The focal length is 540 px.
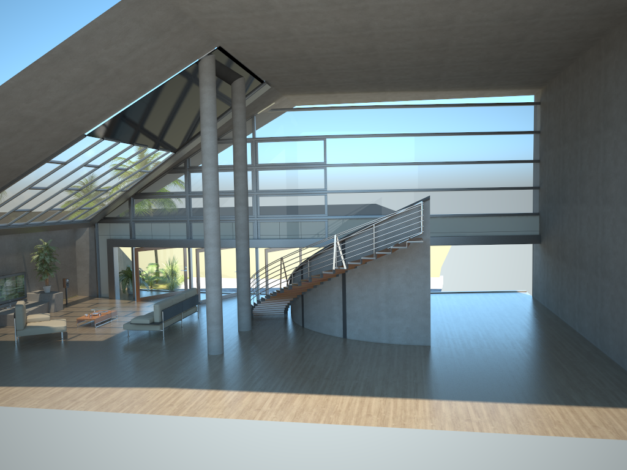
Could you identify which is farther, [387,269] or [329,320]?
[329,320]

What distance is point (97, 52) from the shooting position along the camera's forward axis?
9.90 m

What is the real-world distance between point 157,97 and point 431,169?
9.48 m

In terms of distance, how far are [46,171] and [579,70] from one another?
13.9 meters

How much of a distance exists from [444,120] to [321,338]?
883cm

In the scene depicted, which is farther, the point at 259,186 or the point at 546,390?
the point at 259,186

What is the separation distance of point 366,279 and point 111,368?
20.5 ft

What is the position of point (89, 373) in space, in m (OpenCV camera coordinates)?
(-4.76, 2.94, 11.56)

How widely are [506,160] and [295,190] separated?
23.7 feet

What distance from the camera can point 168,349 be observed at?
13.3 meters

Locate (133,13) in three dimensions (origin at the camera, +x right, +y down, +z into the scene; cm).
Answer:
(-310, -381, 933)

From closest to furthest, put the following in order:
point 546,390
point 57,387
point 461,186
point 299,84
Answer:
point 546,390 < point 57,387 < point 299,84 < point 461,186

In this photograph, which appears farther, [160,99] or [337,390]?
[160,99]

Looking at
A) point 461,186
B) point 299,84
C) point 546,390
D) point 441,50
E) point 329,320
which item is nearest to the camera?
point 546,390

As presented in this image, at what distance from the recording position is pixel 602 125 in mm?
12368

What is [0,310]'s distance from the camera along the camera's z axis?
16764mm

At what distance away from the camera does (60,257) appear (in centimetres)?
2037

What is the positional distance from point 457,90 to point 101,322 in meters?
13.5

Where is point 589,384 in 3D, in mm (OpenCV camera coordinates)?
(5232, 2833, 10277)

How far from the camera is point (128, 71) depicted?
439 inches

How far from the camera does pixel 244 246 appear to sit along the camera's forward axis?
48.9 feet

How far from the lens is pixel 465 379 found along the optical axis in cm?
1072

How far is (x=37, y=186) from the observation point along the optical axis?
1442 centimetres
